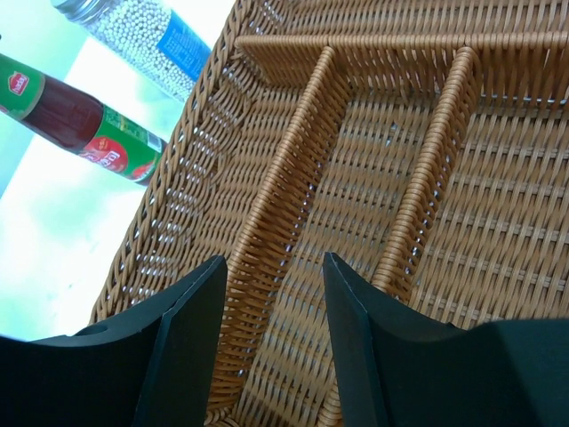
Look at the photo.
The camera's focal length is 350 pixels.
Point (532, 294) closer than 100 mm to the lens? Return JSON. -> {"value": false}
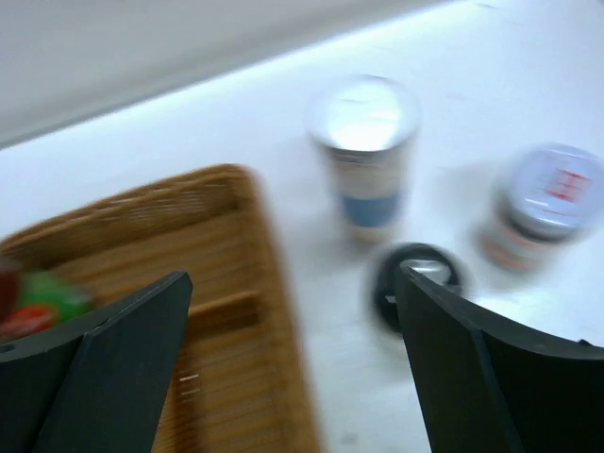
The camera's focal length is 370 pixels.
Point (448, 404) closer than 200 mm to the lens? Return JSON. -> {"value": true}
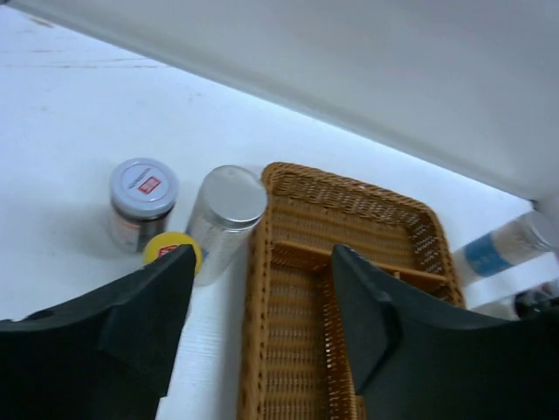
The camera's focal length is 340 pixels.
Point (512, 311) closer than 200 mm to the lens? Return JSON. -> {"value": false}
